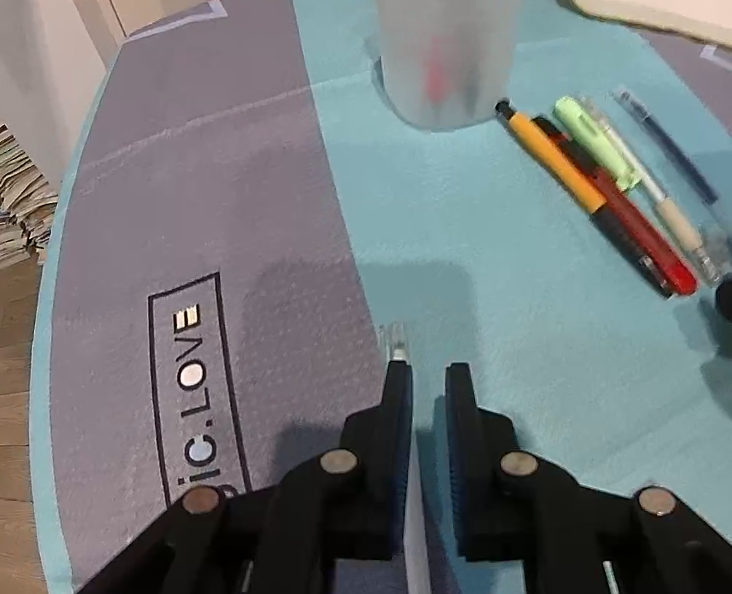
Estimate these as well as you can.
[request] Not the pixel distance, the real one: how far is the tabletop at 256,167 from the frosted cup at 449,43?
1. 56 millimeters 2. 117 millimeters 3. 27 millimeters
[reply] 2.
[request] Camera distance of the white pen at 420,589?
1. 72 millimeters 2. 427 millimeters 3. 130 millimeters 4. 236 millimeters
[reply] 3.
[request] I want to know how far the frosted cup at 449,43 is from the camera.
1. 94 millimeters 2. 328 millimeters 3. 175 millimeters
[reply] 3.
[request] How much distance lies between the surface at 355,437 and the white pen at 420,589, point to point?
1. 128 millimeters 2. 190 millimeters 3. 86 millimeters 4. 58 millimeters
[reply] 3.
